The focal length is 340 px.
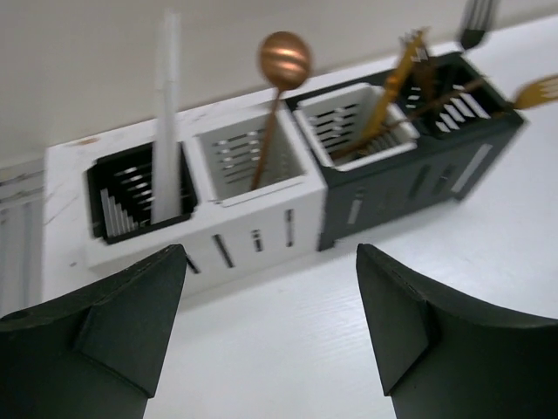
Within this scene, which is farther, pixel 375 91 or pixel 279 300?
pixel 279 300

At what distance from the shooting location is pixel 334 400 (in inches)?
12.13

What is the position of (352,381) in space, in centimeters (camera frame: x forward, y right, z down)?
(31.5, 6.6, 15.5)

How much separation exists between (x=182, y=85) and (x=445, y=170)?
13.79 inches

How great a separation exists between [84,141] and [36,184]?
0.282 ft

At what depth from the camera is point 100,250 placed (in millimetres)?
249

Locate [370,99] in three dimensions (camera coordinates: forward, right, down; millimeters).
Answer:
(325, 85, -109)

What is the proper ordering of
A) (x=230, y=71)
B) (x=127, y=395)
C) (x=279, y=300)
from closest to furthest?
(x=127, y=395)
(x=279, y=300)
(x=230, y=71)

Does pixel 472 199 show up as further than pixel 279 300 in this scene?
Yes

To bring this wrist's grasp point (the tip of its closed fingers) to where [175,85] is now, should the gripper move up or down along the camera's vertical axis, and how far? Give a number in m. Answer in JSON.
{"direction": "up", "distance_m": 0.119}

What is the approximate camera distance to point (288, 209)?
27.7cm

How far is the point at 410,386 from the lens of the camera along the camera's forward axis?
88mm

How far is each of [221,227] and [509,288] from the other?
304 millimetres

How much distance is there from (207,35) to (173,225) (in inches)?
10.90

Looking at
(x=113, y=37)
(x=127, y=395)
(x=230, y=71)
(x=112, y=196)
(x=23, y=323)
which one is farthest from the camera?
(x=230, y=71)

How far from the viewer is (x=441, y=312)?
0.072 metres

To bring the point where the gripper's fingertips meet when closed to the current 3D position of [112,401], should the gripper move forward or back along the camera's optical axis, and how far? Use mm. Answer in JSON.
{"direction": "back", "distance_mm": 63}

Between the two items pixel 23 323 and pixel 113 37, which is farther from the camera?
pixel 113 37

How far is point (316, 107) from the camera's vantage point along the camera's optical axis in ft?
1.039

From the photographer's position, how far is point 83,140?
47.6cm

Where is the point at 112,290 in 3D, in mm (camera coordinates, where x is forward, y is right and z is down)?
(92, -46, 21)

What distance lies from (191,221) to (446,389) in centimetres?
21.6

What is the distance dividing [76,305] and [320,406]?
284 millimetres

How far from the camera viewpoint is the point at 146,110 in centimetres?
47.6

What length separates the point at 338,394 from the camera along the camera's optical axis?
310mm

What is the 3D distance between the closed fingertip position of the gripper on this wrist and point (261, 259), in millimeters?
198

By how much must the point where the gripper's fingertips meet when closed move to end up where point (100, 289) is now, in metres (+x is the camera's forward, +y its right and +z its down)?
(-0.056, -0.044, 0.004)
